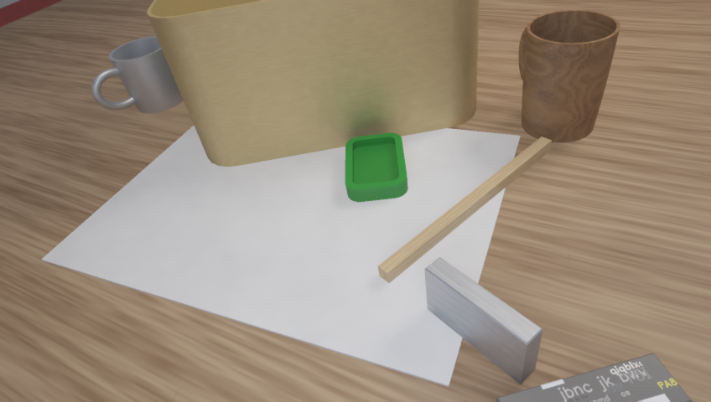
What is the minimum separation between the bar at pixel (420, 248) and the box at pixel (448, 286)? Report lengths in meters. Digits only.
0.04
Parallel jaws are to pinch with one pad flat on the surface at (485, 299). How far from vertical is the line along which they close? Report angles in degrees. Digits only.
0
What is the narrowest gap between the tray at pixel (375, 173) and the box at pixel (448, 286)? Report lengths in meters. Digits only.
0.11
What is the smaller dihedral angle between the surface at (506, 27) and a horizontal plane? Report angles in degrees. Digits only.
0
